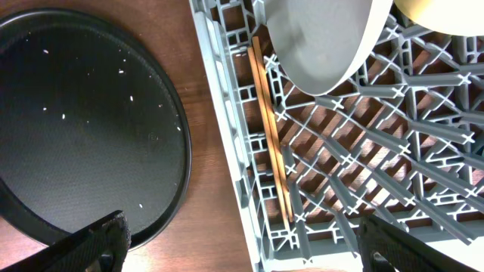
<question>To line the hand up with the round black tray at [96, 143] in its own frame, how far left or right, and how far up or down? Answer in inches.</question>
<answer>8.5 inches to the left / 3.6 inches down</answer>
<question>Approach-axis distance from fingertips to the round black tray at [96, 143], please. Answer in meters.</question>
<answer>approximately 0.252 meters</answer>
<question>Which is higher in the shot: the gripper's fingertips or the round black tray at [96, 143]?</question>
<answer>the round black tray at [96, 143]</answer>
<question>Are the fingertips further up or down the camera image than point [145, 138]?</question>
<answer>down</answer>
